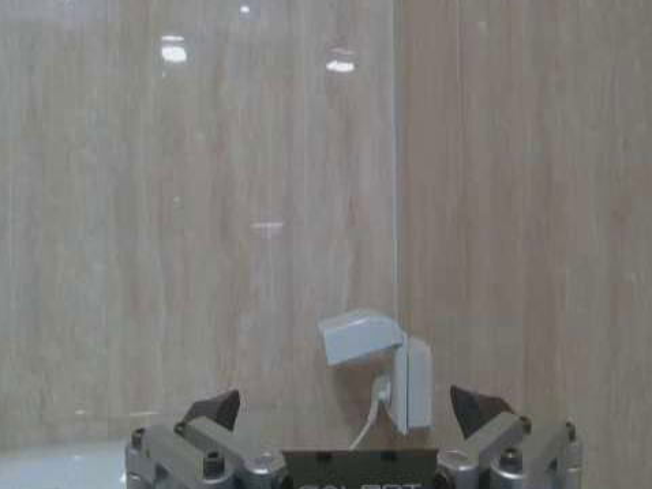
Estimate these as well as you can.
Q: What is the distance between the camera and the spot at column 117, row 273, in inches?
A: 25.7 inches
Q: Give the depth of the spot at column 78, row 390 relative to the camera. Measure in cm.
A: 62.8 centimeters
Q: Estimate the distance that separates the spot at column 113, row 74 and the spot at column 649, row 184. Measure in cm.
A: 68.9 centimeters
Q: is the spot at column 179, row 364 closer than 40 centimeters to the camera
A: No
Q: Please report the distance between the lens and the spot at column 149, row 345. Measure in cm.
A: 64.4 centimeters
